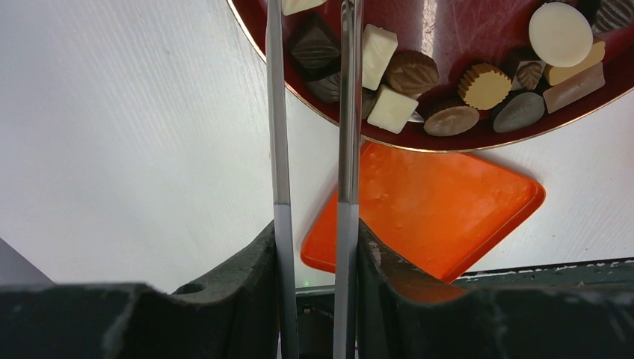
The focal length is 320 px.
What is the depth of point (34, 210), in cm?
29.5
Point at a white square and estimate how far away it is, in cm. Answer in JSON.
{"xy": [395, 106], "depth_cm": 21.9}
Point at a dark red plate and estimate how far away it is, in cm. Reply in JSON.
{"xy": [465, 31], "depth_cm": 20.4}
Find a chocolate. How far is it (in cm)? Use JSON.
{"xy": [413, 69], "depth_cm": 20.5}
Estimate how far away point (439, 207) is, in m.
0.309
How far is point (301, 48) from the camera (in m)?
0.192
